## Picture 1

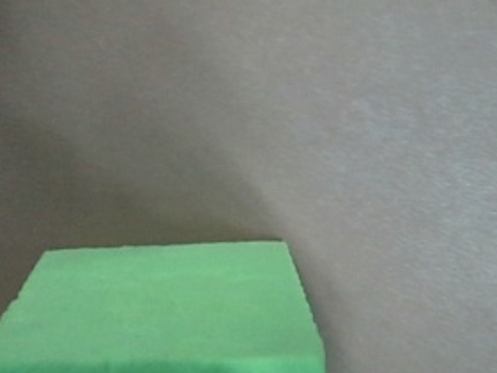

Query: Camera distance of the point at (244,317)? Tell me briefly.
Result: The camera is 12.5cm from the point at (244,317).
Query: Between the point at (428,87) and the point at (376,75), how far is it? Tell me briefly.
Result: Just about 1.3cm.
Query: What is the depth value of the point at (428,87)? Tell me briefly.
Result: Looks like 16.3cm.
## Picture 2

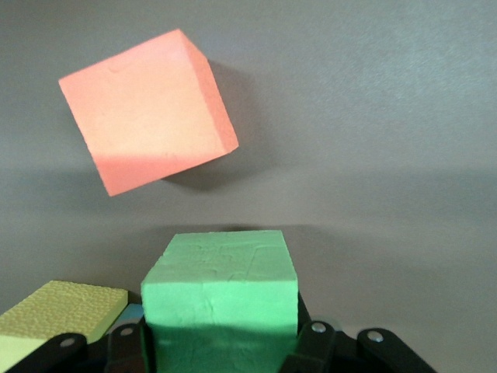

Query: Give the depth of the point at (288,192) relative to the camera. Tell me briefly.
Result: About 20.0cm.
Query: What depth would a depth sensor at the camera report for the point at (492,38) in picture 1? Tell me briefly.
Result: It's about 16.1cm away.
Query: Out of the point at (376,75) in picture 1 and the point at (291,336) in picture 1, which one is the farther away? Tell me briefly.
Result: Farther: the point at (376,75) in picture 1
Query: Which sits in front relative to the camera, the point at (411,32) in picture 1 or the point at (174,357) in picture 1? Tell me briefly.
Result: The point at (174,357) in picture 1.
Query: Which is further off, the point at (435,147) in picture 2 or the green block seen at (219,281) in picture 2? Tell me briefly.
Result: The point at (435,147) in picture 2, I'd say.
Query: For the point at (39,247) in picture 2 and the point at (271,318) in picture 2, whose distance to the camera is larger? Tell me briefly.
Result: My answer is the point at (39,247) in picture 2.
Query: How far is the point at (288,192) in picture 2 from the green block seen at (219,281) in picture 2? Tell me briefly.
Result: I get 10.5cm.
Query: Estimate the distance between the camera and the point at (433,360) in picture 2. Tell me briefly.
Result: That's 21.7cm.
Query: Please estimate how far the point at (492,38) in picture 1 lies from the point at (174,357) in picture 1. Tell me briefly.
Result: That's roughly 10.6cm.
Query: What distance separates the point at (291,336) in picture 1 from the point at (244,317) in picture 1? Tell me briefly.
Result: Somewhere around 1.2cm.
